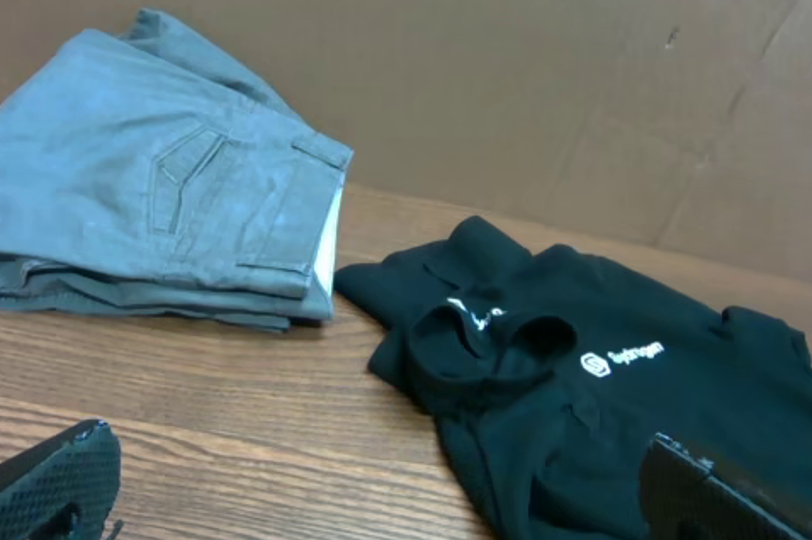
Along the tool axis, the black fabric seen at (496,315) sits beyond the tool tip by 0.259 metres.
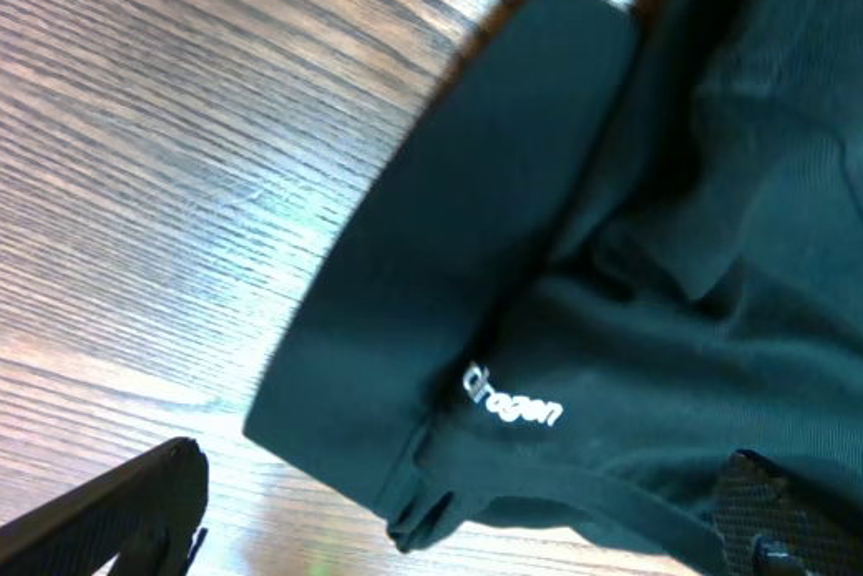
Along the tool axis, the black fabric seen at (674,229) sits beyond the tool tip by 0.058 metres.
